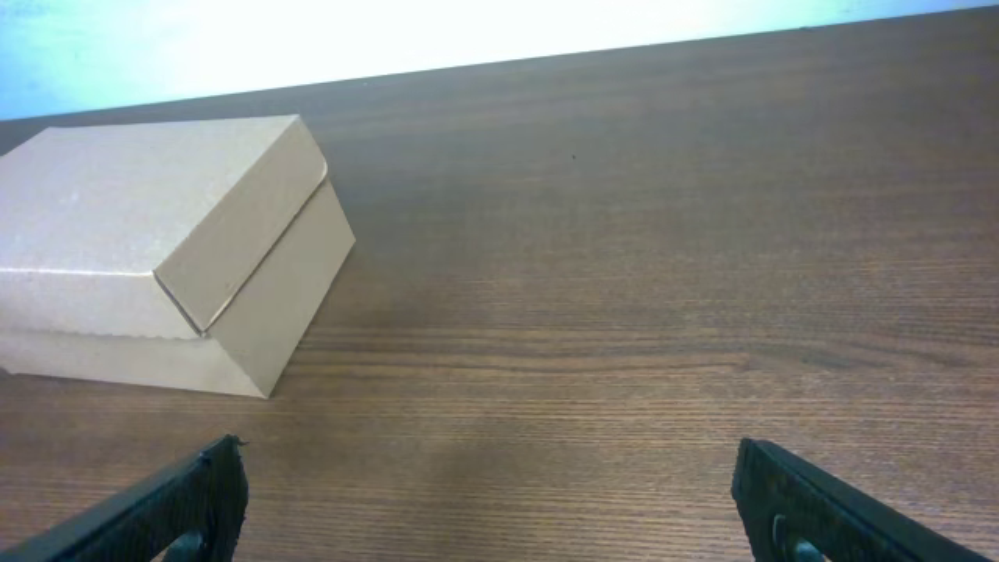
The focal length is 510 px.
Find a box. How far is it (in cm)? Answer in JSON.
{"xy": [178, 236], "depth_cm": 22.3}
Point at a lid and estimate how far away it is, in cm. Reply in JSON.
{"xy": [150, 208], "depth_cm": 24.5}
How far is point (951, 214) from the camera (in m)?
0.302
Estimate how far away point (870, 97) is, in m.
0.407
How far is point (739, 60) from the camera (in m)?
0.487
